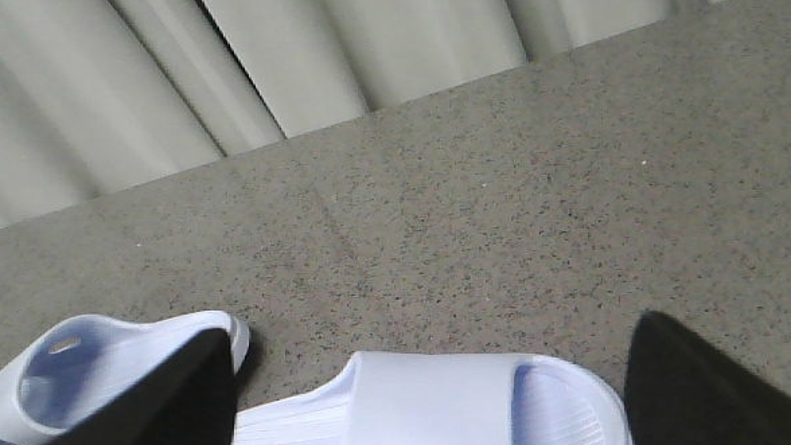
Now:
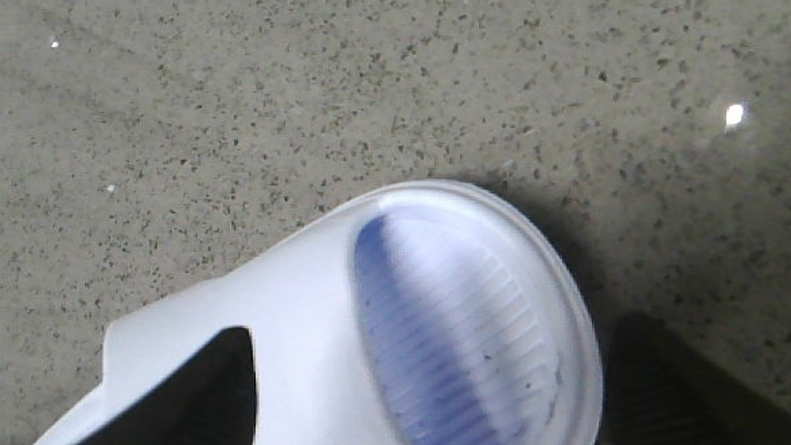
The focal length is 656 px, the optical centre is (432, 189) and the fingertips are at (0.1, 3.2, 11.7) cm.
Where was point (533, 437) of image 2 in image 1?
out of view
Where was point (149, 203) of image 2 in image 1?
[363, 313]
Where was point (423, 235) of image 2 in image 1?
[550, 386]
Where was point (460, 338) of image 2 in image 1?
out of view
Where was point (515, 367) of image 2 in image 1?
out of view
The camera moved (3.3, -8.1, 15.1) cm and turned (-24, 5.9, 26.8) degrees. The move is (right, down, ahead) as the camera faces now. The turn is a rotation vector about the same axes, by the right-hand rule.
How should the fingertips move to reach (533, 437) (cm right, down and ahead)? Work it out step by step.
Same point in image 1: out of view, so can't triangulate
Depth ≈ 15.3 cm
Right of the camera = (x − centre x) × depth ÷ focal length = (533 − 432) × 15.3 ÷ 656 = 2.4 cm
Down from the camera = (y − centre y) × depth ÷ focal length = (437 − 189) × 15.3 ÷ 656 = 5.8 cm
Offset = (right, down, depth) − fingertips = (2.4, 5.8, 15.3) − (0.1, 3.2, 11.7) = (2.3, 2.6, 3.6) cm
If I closed now, would that point be between the fingertips? no
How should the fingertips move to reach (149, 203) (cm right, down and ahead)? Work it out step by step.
Same point in image 1: (363, 313)
Lens distortion: small
With the camera's turn undone = (363, 313) rotated by (24, -5.9, -26.8) degrees = (295, 78)
Parallax in x = 295 − 149 = 146 px
Pixels from centre = 295 − 432 = -137 px
Depth = (focal length × move right − pixels from centre × move ahead) ÷ parallax = (656 × 3.3 − (-137) × 15.1) ÷ 146 = (2164.8 − (-2068.7)) ÷ 146 = 4233.5 ÷ 146 = 29.0 cm
Right of the camera = (x − centre x) × depth ÷ focal length = (149 − 432) × 29.0 ÷ 656 = -12.5 cm
Down from the camera = (y − centre y) × depth ÷ focal length = (203 − 189) × 29.0 ÷ 656 = 0.6 cm
Offset = (right, down, depth) − fingertips = (-12.5, 0.6, 29.0) − (0.1, 3.2, 11.7) = (-12.6, -2.6, 17.3) cm
If I closed now, would that point be between the fingertips? no
